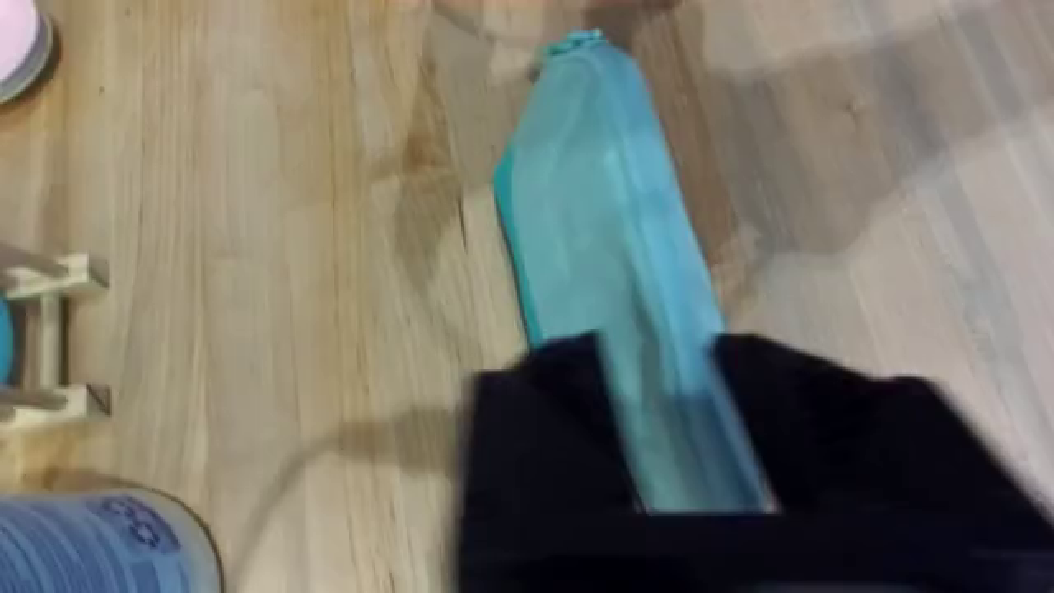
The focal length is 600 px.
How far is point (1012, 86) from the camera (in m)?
0.311
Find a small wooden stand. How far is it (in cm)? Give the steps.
Position in the image: (41, 279)
Edge pixels: (54, 259), (54, 425)
Span in the image = 425 − 259 = 166 px
Physical span ≈ 8.0 cm
Depth = focal length × physical span / span in the image = 600 × 8.0 / 166 = 28.9 cm
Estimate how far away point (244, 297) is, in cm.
30.5
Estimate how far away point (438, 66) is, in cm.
33.5
